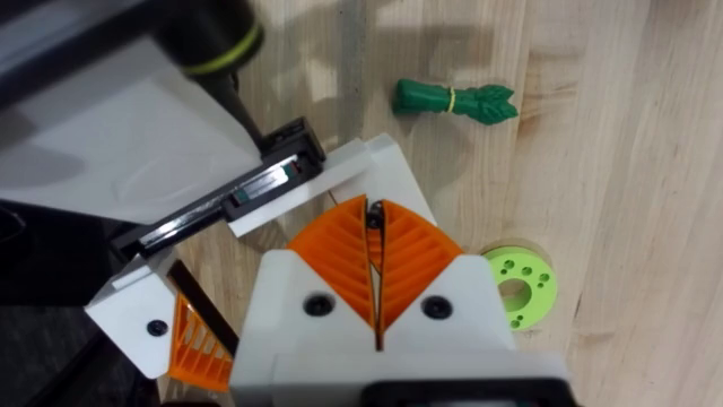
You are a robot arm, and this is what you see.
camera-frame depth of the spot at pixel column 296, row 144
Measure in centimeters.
Roughly 17.9 cm.
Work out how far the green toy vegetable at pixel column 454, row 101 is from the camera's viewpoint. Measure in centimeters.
The green toy vegetable at pixel column 454, row 101 sits about 33.7 cm away.
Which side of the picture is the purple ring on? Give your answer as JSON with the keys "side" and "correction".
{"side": "right", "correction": "The ring is lime green, not purple."}
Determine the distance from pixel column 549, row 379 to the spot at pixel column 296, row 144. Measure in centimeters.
Just about 12.8 cm.
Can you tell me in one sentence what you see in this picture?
I see my orange and white gripper over a light wooden table with a green toy bunch of asparagus and a lime-green ring with holes, and another orange-fingered gripper with black and white equipment on the left.
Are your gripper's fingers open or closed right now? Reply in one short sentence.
My gripper is closed or very nearly so, with only a thin gap between the fingers.
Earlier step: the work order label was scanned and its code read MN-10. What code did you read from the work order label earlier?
MN-10
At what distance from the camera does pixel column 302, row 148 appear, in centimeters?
Looks like 18.1 cm.
